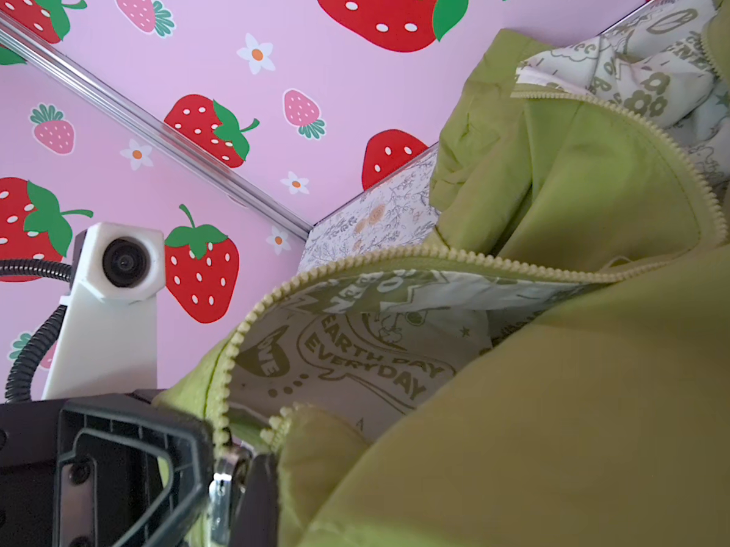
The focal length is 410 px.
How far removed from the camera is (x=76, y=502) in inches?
4.96

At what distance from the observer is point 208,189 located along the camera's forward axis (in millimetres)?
811

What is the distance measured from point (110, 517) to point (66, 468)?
22mm

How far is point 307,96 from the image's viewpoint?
2.120 ft

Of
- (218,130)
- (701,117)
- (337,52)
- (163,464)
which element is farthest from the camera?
(218,130)

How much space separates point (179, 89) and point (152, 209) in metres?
0.217

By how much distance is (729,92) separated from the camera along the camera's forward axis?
32.8 cm

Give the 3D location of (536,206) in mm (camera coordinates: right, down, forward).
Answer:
(111, -44, 307)

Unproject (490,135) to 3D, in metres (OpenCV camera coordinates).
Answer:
(0.127, -0.140, 0.467)

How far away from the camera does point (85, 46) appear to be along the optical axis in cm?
62.6

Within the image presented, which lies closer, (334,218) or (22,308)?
(22,308)

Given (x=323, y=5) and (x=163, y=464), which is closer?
(x=163, y=464)

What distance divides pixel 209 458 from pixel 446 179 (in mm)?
403

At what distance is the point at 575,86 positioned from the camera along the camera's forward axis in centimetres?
32.3

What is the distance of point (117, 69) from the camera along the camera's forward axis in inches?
25.91

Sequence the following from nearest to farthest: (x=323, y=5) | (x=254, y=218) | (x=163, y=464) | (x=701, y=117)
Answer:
1. (x=163, y=464)
2. (x=701, y=117)
3. (x=323, y=5)
4. (x=254, y=218)

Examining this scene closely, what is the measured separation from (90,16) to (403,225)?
604 millimetres

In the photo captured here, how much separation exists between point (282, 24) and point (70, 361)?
542mm

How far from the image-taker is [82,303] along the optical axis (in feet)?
0.533

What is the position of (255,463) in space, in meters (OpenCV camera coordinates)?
(-0.024, 0.038, 0.088)

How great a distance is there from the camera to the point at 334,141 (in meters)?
0.717

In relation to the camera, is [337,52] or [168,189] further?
[168,189]

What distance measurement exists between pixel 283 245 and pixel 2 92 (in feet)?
1.946
